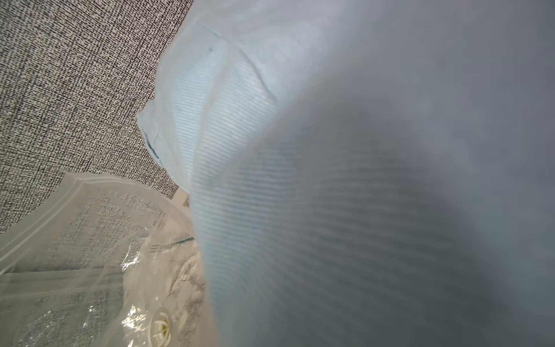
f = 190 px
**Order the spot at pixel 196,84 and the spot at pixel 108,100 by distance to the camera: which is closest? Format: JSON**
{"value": "spot at pixel 196,84"}

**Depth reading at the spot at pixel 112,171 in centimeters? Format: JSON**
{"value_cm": 46.1}

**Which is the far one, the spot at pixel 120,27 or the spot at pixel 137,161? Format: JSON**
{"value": "spot at pixel 137,161"}

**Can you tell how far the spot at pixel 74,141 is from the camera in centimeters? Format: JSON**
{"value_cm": 39.4}

